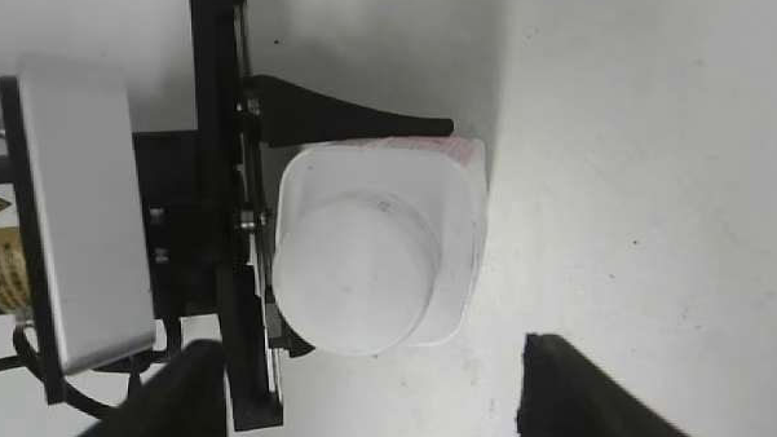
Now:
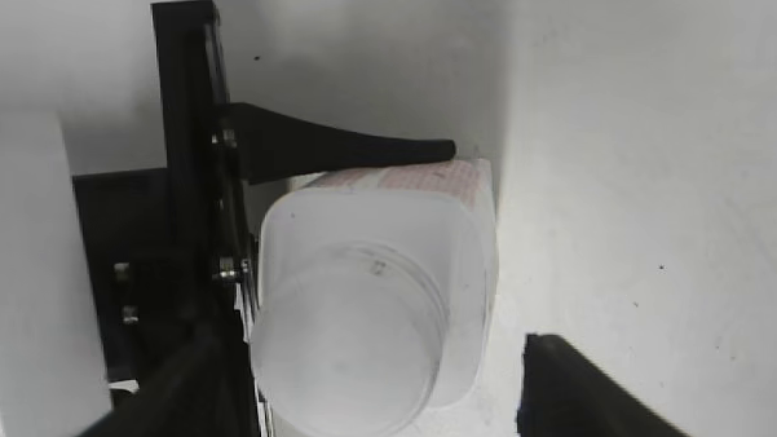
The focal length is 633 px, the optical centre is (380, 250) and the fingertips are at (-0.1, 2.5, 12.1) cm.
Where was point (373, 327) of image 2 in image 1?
[378, 254]
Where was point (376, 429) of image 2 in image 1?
[375, 344]
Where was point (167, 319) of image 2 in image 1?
[193, 263]
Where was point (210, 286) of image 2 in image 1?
[231, 235]
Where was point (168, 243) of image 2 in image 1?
[197, 194]
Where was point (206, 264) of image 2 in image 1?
[228, 215]
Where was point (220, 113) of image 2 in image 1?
[245, 84]
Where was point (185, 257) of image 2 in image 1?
[212, 207]
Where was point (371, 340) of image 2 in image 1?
[376, 266]
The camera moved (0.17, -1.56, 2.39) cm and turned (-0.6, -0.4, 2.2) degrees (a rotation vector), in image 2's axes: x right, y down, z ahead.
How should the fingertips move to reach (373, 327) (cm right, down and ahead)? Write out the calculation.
Same point in image 1: (378, 254)
Lens distortion: small
Without the rotation = (378, 254) rotated by (0.6, 0.4, -2.2) degrees = (382, 247)
Shift in y = 247 - 327 = -80 px
Pixels from centre = 247 - 250 = -3 px
Depth = (focal length * move down - pixels from centre * move ahead) / shift = (633 * (-1.56) - (-3) * 2.39) / (-80) = (-987.48 - (-7.17)) / (-80) = -980.31 / (-80) = 12.3 cm
Right of the camera = (x - centre x) * depth / focal length = (373 - 380) * 12.3 / 633 = -0.1 cm
Down from the camera = (y - centre y) * depth / focal length = (327 - 250) * 12.3 / 633 = 1.5 cm
Offset = (right, down, depth) - fingertips = (-0.1, 1.5, 12.3) - (-0.1, 2.5, 12.1) = (0.0, -1.0, 0.2) cm
Would closing now pinch that exact spot? maybe
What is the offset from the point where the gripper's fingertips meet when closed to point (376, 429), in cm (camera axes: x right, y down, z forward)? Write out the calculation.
Same point in image 1: (375, 344)
Lens distortion: small
Without the rotation = (375, 344) rotated by (0.6, 0.4, -2.2) degrees = (383, 337)
Shift in y = 337 - 429 = -92 px
Pixels from centre = 337 - 250 = 87 px
Depth = (focal length * move down - pixels from centre * move ahead) / shift = (633 * (-1.56) - 87 * 2.39) / (-92) = (-987.48 - 207.93) / (-92) = -1195.41 / (-92) = 13.0 cm
Right of the camera = (x - centre x) * depth / focal length = (376 - 380) * 13.0 / 633 = -0.1 cm
Down from the camera = (y - centre y) * depth / focal length = (429 - 250) * 13.0 / 633 = 3.7 cm
Offset = (right, down, depth) - fingertips = (-0.1, 3.7, 13.0) - (-0.1, 2.5, 12.1) = (0.0, 1.2, 0.9) cm
Would closing now pinch that exact spot? maybe
